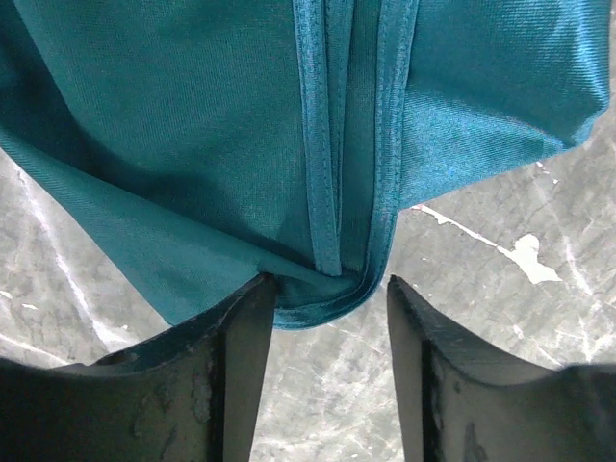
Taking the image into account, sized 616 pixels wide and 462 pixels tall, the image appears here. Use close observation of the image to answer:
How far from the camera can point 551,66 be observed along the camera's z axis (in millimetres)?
113

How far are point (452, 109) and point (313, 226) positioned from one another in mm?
59

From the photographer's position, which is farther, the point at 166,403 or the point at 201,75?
the point at 201,75

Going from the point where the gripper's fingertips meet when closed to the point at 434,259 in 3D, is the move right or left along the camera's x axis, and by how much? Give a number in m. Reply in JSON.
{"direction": "right", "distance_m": 0.044}

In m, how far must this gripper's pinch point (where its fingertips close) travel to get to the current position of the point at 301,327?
0.025

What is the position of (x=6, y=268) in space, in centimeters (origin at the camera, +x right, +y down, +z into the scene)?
(-11.1, 1.4, 16.3)

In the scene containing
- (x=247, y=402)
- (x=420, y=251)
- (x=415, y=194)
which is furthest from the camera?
(x=420, y=251)

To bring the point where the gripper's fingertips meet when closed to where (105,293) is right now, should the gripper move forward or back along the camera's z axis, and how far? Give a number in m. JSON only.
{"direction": "forward", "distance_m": 0.021}

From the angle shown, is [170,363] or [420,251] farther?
[420,251]

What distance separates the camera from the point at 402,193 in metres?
0.142

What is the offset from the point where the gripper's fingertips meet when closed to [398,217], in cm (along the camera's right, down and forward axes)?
(2.7, -2.4, 0.7)

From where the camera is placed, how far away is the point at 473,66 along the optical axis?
0.118 metres

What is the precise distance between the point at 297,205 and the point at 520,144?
0.250 feet

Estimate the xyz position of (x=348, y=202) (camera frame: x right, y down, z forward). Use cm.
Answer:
(1.4, -1.0, 14.2)

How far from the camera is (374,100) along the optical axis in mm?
125

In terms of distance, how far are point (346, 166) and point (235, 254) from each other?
0.158 feet

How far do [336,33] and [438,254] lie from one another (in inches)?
3.69

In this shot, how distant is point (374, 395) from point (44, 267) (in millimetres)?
157

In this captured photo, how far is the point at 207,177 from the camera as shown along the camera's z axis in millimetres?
140

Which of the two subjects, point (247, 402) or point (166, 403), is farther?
point (247, 402)

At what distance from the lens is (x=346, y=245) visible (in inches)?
5.82

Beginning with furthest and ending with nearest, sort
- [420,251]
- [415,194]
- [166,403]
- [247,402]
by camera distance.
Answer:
[420,251]
[415,194]
[247,402]
[166,403]

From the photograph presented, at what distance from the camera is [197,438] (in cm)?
7.6

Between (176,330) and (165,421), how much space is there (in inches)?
1.34

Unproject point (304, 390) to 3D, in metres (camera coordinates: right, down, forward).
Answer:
(-0.001, 0.079, 0.205)

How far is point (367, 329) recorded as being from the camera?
18.6cm

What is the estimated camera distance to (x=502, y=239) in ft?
0.535
